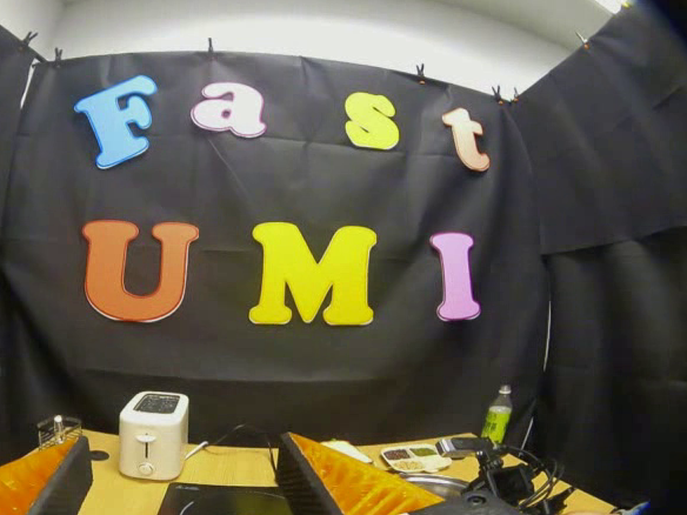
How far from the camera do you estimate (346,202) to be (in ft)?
3.728

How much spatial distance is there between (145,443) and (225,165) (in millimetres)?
854

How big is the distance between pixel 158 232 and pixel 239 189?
0.269 meters

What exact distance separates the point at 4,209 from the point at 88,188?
0.277 m

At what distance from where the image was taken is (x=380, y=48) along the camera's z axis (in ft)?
4.838

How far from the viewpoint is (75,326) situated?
78.5 centimetres

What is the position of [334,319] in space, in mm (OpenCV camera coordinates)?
(-20, 196, 1060)

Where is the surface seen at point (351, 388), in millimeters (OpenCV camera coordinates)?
(44, 418, 1032)

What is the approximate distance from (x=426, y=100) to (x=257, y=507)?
1507 mm

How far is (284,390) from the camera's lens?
3.151 ft

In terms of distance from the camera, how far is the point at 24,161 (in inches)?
30.72

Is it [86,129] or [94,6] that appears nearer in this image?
[86,129]

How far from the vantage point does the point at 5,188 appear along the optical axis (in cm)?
72.2

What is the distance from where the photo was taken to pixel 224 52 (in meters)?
1.104

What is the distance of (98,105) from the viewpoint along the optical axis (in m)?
0.912

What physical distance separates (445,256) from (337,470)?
1.160m

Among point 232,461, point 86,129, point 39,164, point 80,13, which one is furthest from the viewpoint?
point 80,13

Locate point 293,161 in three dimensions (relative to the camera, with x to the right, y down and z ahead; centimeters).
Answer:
(-13.6, -32.7, 110.2)

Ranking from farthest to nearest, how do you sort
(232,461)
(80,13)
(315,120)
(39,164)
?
(80,13)
(315,120)
(39,164)
(232,461)

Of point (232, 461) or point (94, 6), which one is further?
point (94, 6)

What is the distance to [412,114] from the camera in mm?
1310

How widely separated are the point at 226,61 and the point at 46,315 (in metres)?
1.104

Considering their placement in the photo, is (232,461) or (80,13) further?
(80,13)
